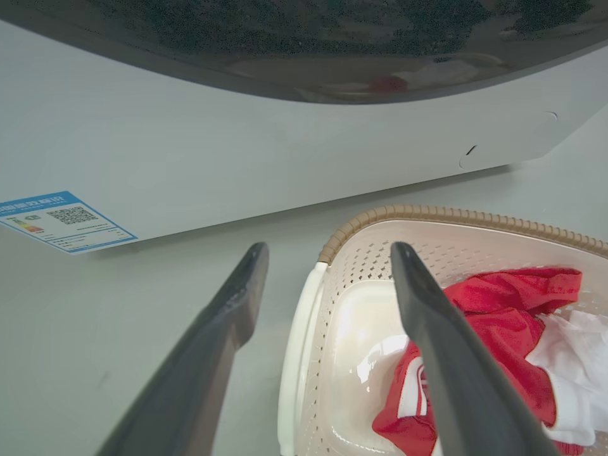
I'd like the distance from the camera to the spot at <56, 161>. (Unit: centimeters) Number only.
19.2
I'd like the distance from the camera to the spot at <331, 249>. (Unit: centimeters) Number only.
21.0
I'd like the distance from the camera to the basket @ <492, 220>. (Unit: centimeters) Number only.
23.0
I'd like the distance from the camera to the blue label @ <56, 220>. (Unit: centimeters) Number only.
25.5
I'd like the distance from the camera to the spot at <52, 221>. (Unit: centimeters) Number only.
25.6
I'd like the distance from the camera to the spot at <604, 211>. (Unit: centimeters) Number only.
38.7
